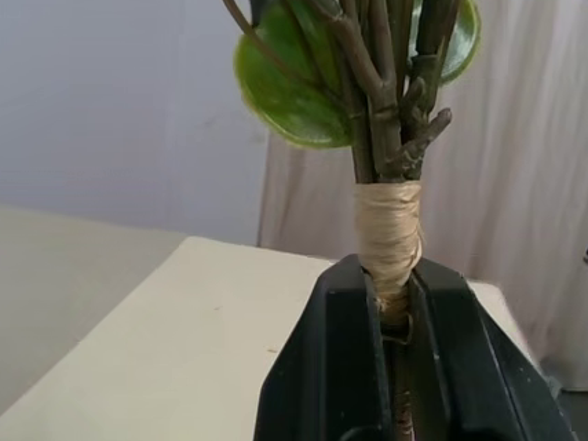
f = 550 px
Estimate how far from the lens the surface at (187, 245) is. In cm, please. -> roughly 66.8 centimetres
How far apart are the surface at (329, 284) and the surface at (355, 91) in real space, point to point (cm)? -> roughly 3.1 centimetres
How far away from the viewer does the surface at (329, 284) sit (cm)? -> roughly 8.4 centimetres
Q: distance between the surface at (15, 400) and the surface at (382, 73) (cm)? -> roughly 37.6 centimetres
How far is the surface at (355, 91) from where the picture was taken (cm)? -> roughly 8.6 centimetres
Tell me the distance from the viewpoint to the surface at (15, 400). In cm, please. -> roughly 36.9 centimetres
